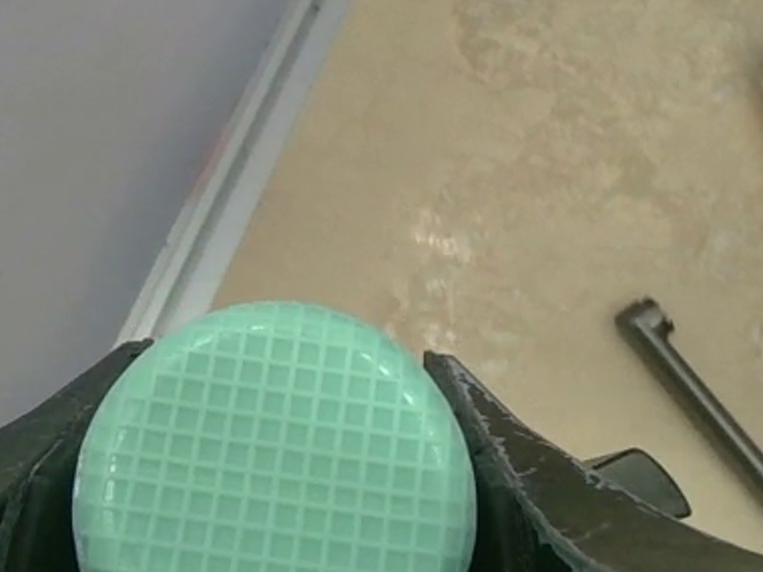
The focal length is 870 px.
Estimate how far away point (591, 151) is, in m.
0.53
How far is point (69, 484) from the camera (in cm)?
9.2
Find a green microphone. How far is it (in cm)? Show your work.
Pixel: (272, 506)
Edges: (73, 498), (474, 498)
Size in pixels = 474 - 73 = 401 px
Real size ~ 4.3 cm
Depth = focal length * real size / size in pixels = 870 * 4.3 / 401 = 9.3 cm
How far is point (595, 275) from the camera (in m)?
0.50
